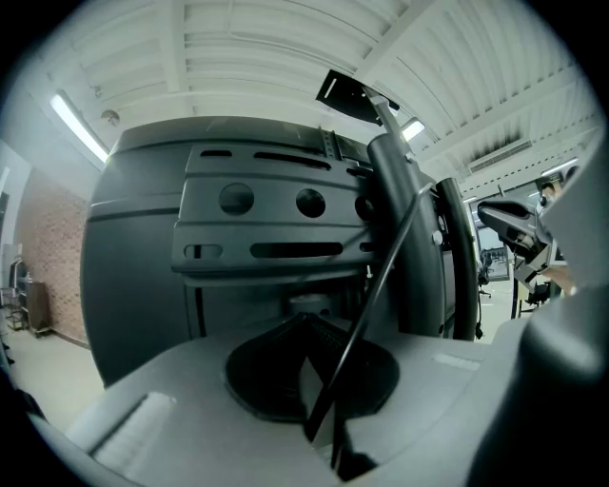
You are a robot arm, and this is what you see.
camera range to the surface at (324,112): 1073 millimeters
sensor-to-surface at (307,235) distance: 122 millimeters
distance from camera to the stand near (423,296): 106 millimeters
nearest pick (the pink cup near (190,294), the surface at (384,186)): Pink cup not found
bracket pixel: (277,224)
